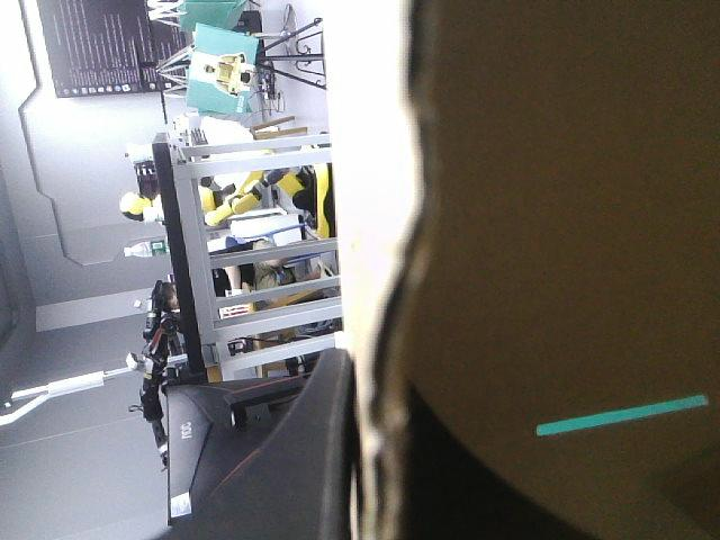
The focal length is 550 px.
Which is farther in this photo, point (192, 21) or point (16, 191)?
point (16, 191)

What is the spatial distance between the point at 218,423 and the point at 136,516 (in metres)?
1.98

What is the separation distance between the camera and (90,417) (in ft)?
13.12

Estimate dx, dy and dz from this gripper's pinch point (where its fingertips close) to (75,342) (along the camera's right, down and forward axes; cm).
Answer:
(-225.3, 77.7, 440.3)

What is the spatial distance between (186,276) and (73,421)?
2.75 meters

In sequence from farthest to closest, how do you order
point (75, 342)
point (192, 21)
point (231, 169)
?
point (75, 342)
point (192, 21)
point (231, 169)

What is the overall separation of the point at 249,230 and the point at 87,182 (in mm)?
2107

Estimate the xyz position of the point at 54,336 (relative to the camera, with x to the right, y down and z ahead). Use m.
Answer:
(-2.487, 0.783, 4.645)

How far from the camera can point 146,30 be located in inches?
182.46

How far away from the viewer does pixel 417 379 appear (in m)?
0.10

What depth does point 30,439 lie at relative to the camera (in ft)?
12.62

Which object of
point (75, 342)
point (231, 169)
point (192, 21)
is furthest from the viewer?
point (75, 342)

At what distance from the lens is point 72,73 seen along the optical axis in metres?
4.66

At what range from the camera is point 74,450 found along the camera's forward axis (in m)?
3.72

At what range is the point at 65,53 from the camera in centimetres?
460.8

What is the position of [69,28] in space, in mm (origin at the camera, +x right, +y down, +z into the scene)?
(-2317, -1733, 4553)

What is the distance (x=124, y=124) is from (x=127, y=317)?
5.458 feet

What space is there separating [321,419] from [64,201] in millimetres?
5407

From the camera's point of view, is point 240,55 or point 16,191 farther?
point 16,191

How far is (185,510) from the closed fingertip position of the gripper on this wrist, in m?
1.53

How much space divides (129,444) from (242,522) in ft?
13.70

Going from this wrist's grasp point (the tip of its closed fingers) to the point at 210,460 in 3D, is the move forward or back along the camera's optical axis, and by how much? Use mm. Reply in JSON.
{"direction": "forward", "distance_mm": 1465}

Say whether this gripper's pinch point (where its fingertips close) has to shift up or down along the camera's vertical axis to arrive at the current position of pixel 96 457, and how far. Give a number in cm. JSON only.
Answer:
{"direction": "down", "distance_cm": 136.7}

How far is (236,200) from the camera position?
136.66 inches

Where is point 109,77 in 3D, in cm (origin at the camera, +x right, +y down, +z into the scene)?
(-206.0, -138.9, 470.7)

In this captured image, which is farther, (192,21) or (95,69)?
(95,69)

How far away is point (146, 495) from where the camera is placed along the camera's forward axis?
10.971 feet
